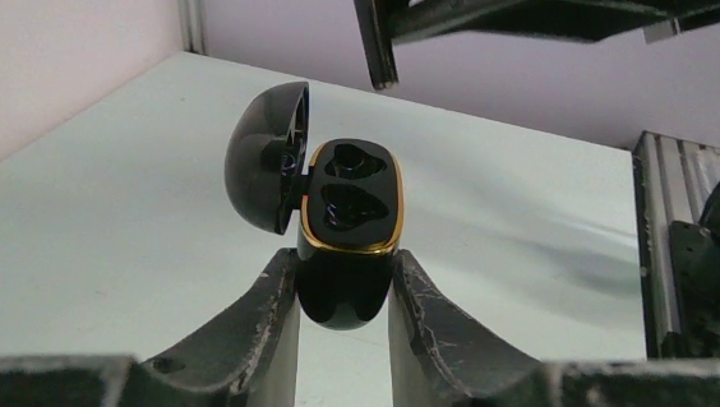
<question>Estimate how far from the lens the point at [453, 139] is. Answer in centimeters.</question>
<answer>73 cm</answer>
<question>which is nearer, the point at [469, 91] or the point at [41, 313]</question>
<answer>the point at [41, 313]</answer>
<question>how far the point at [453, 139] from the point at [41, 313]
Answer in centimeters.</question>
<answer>51 cm</answer>
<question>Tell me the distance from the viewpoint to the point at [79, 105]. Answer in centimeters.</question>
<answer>73 cm</answer>
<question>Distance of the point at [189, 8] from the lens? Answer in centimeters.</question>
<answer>90 cm</answer>
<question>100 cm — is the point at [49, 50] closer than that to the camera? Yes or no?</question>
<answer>yes</answer>
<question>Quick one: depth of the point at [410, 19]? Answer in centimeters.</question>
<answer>12 cm</answer>
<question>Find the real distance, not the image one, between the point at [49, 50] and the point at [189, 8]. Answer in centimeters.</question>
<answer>29 cm</answer>
